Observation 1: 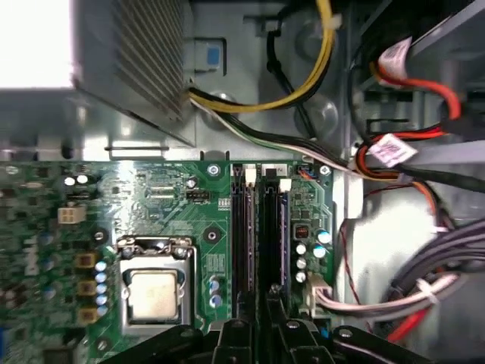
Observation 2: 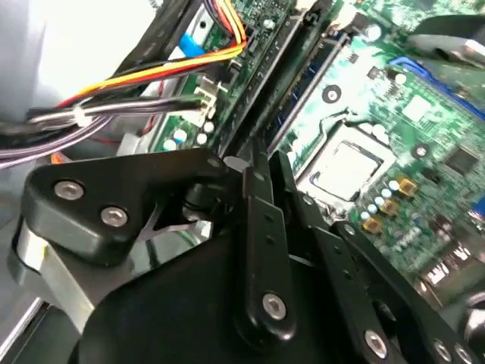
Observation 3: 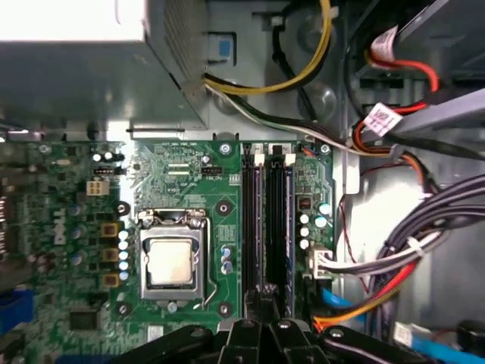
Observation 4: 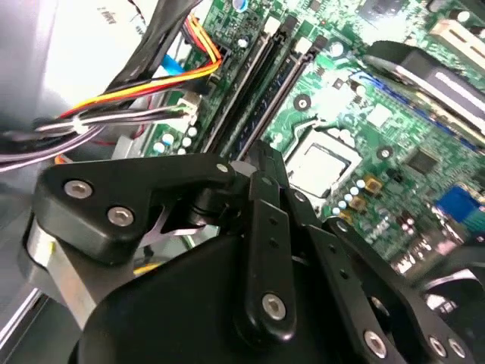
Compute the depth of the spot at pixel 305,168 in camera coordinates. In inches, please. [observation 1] Roughly 7.6 inches.
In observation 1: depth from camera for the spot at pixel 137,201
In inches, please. It's about 7.8 inches away.
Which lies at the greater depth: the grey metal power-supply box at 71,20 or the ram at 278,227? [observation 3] The ram.
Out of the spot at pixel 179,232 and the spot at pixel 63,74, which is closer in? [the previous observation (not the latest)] The closer one is the spot at pixel 63,74.
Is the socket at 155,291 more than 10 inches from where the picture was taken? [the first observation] no
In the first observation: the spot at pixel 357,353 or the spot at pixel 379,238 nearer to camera The spot at pixel 357,353 is the nearer one.
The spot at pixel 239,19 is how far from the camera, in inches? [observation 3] Somewhere near 9.0 inches.
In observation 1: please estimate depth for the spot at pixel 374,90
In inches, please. Looks like 7.8 inches.
